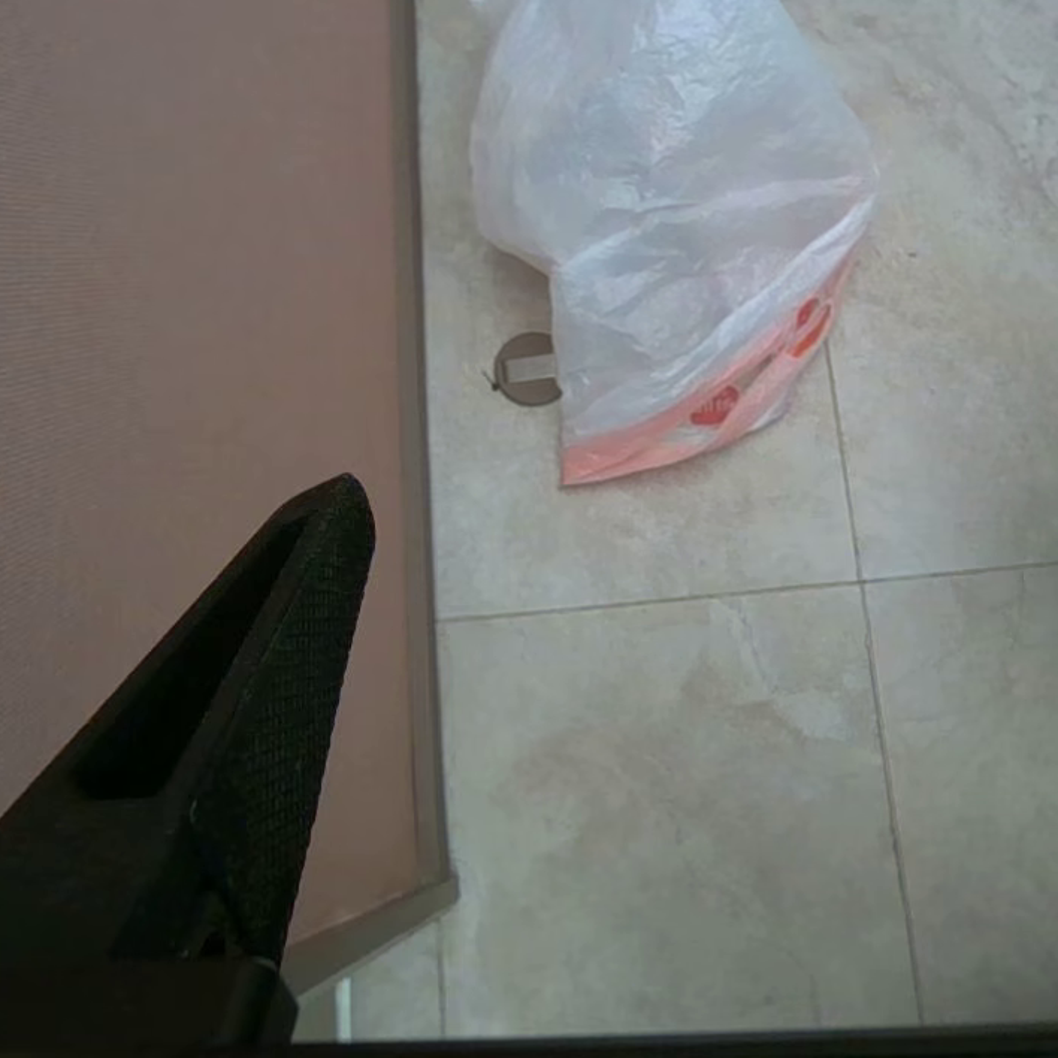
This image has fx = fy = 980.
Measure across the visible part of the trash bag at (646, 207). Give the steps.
Physical size ≈ 26.4 cm
Edge pixels: (509, 252), (866, 136)
Size in the image = √((866 - 509)² + (252 - 136)²) = 375 px
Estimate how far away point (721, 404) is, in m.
0.691
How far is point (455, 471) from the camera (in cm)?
69.0
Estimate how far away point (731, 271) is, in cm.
66.4
